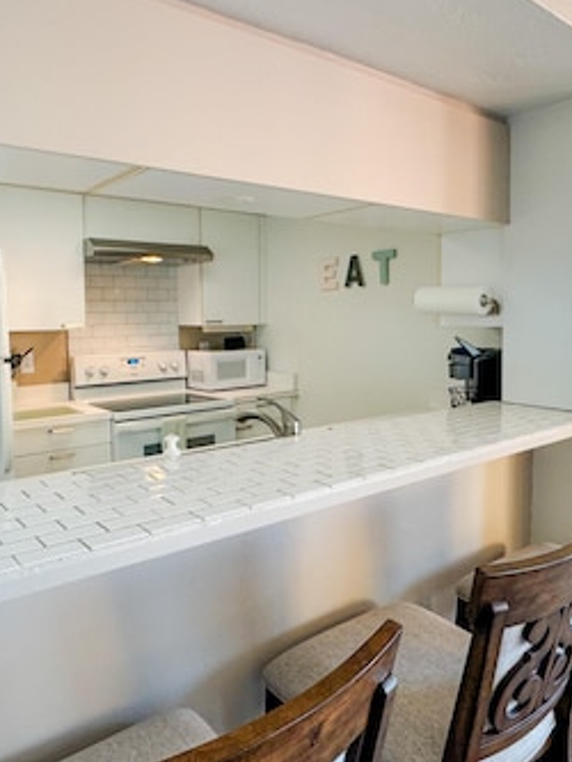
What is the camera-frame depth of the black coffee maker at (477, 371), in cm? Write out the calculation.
Opposite edges: (456, 337), (456, 405)
True size parallel to the image plane ≈ 26.6 cm
Apparent size = 405 - 337 = 68 px
Focal length ≈ 610 px
Distance from the camera = focal length · true size / apparent size = 610 · 26.6 / 68 = 238.6 cm
